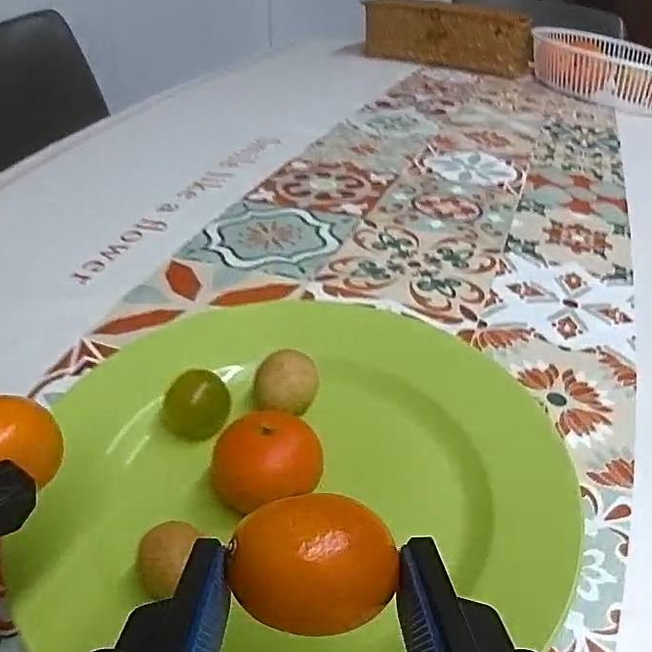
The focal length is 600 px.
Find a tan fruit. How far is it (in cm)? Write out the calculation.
Pixel: (285, 384)
Opposite edges: (256, 374), (318, 387)
Apparent size = √((318 - 256)² + (387 - 374)²) = 63 px
Real size ≈ 2.6 cm
Depth = focal length · real size / apparent size = 600 · 2.6 / 63 = 24.8 cm
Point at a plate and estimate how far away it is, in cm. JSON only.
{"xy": [430, 431], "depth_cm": 24.7}
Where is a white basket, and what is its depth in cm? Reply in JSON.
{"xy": [606, 71], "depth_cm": 65.9}
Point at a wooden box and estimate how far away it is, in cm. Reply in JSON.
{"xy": [430, 32], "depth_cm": 76.9}
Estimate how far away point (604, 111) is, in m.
0.664
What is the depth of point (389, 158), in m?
0.492
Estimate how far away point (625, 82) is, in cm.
67.2
